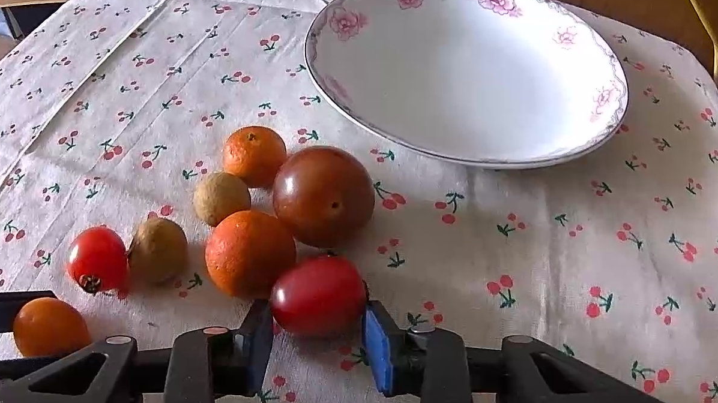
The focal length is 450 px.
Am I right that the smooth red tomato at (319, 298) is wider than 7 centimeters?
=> No
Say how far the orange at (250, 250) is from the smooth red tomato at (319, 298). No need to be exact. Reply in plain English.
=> The smooth red tomato at (319, 298) lies at a distance from the orange at (250, 250) of about 4 centimeters.
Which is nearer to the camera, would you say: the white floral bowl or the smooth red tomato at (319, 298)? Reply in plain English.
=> Measured from the camera, the closer of the white floral bowl and the smooth red tomato at (319, 298) is the smooth red tomato.
